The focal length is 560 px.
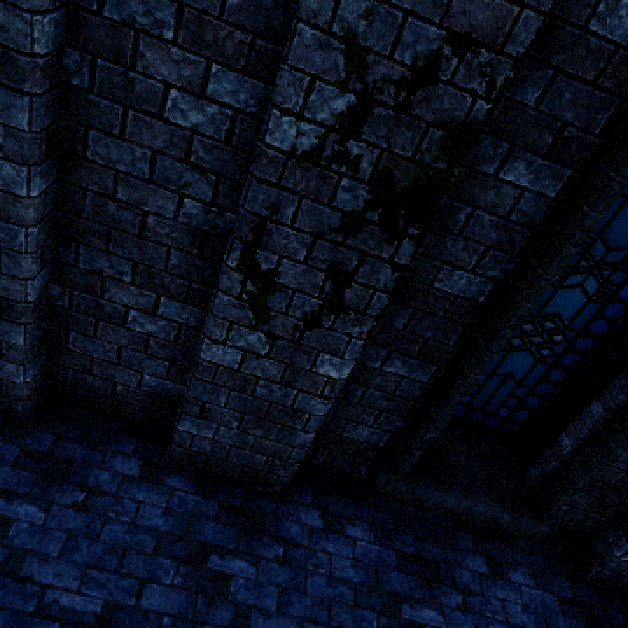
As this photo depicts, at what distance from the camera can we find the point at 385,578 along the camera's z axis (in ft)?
13.7

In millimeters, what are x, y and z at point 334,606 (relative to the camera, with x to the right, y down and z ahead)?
(148, 2117, 3858)

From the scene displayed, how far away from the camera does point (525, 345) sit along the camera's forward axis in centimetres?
435

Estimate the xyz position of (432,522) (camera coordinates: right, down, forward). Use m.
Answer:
(1.04, 1.85, 4.80)

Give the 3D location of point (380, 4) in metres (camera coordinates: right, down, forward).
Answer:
(0.28, -1.29, 2.51)

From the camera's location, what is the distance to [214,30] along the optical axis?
2.87 metres

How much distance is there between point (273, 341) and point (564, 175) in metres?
1.90

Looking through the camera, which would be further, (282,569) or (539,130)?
(282,569)

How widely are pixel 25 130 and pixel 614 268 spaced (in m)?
3.73

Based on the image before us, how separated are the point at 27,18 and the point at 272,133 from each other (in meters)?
1.19

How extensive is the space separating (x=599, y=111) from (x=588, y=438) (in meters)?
2.38

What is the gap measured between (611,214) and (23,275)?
12.2 ft

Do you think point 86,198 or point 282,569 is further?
point 282,569

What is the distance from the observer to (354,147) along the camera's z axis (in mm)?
2850

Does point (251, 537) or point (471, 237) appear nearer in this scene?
point (471, 237)

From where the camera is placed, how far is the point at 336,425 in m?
4.36

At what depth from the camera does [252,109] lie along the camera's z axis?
306 cm

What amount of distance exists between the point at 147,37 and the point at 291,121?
848mm

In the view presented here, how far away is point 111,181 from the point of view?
10.9 feet

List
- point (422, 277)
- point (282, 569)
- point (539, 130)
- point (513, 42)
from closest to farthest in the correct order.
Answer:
point (513, 42) < point (539, 130) < point (422, 277) < point (282, 569)

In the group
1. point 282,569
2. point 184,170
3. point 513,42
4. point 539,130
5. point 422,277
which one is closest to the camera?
point 513,42

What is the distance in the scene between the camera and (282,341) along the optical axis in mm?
3558

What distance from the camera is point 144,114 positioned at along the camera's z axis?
3112mm
